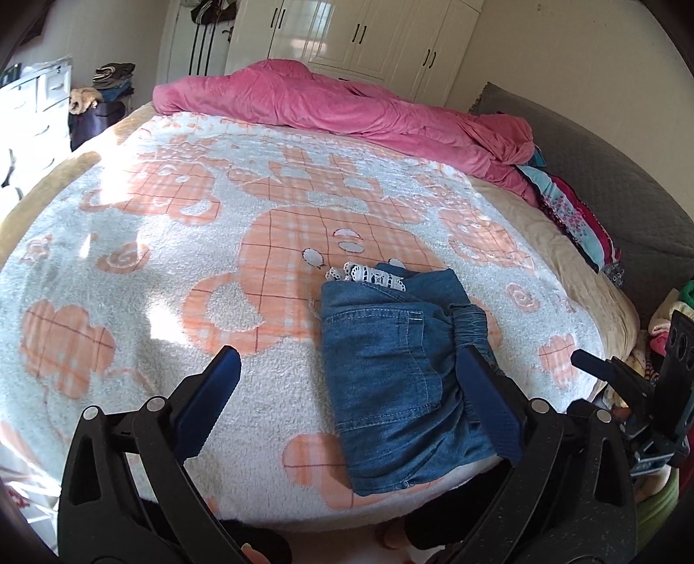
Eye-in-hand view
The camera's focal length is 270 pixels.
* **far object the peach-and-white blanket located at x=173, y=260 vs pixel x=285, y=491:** The peach-and-white blanket located at x=173, y=260.
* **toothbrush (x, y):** Not in frame.
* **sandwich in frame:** 0.
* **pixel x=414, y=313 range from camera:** 22.4 centimetres.
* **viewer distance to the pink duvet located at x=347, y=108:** 74.7 centimetres.
